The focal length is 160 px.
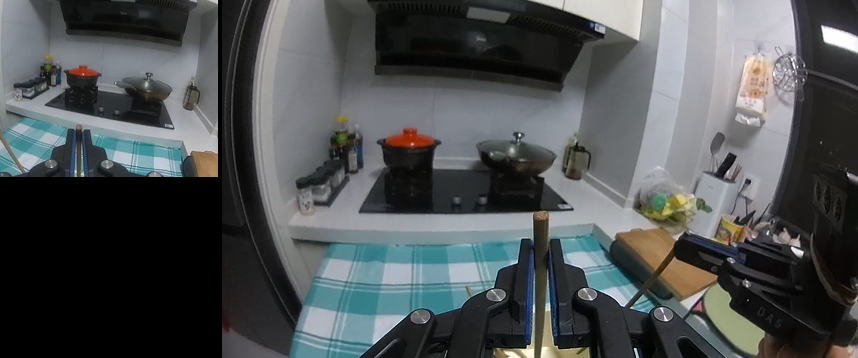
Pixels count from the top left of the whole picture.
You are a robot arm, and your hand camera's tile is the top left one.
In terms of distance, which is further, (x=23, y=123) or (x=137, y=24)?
(x=137, y=24)

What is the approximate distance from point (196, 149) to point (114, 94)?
0.73 metres

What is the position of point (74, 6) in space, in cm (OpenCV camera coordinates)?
(-21.1, -56.4, 93.3)

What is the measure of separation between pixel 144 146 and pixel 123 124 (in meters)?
0.15

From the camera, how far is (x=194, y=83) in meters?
1.08

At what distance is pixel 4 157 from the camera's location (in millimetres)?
458

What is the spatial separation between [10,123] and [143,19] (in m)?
1.12

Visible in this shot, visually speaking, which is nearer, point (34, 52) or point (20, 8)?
point (20, 8)

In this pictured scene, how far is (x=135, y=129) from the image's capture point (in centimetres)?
72.3

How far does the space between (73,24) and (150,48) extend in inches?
23.65

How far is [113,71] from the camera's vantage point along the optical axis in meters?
1.23

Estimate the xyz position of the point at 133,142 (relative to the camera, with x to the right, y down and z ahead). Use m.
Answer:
(0.122, 0.251, 0.697)

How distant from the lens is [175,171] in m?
0.53

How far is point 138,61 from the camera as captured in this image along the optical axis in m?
1.18

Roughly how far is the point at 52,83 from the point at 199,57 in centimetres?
120.8

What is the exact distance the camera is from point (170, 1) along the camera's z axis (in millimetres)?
720

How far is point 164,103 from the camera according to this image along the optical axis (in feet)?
3.63

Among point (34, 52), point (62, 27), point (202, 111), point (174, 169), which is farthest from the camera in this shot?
point (62, 27)

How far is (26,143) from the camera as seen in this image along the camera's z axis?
1.890 ft

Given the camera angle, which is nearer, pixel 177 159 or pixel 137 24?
pixel 177 159

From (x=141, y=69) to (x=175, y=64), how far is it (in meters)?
0.28

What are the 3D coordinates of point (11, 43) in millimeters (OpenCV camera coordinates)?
(-579, -286, 781)

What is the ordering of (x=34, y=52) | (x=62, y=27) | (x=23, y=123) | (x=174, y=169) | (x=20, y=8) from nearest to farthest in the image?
(x=174, y=169) < (x=23, y=123) < (x=20, y=8) < (x=34, y=52) < (x=62, y=27)
